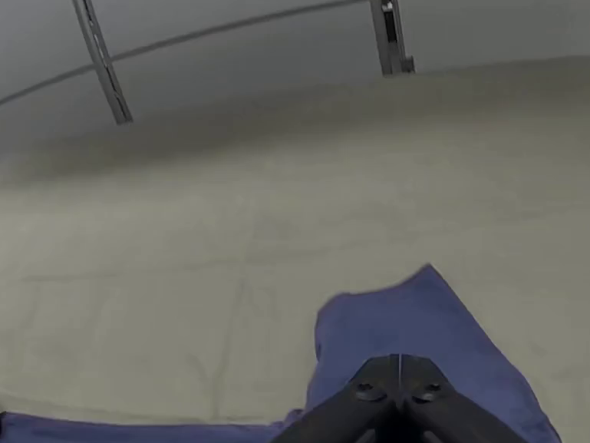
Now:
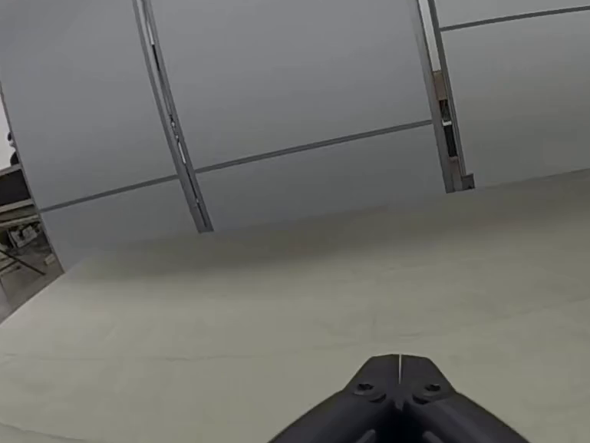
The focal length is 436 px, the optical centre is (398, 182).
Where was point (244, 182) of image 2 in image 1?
[163, 69]
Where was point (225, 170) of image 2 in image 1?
[143, 56]
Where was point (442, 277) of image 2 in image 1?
[347, 179]
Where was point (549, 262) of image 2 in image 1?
[481, 168]
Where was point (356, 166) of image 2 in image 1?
[283, 48]
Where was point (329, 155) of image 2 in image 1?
[254, 36]
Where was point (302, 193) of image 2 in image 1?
[225, 79]
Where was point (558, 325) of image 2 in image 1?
[481, 255]
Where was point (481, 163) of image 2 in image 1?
[423, 47]
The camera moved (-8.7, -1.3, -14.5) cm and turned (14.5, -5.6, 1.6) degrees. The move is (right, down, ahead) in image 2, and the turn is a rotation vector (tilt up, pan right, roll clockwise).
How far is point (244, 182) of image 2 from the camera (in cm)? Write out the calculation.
In image 1: (163, 69)
Lens distortion: too large to triangulate
Depth by eye ≈ 158.2 cm
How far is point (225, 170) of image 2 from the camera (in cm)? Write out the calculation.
In image 1: (143, 56)
Lens distortion: too large to triangulate
Depth by eye ≈ 157.2 cm
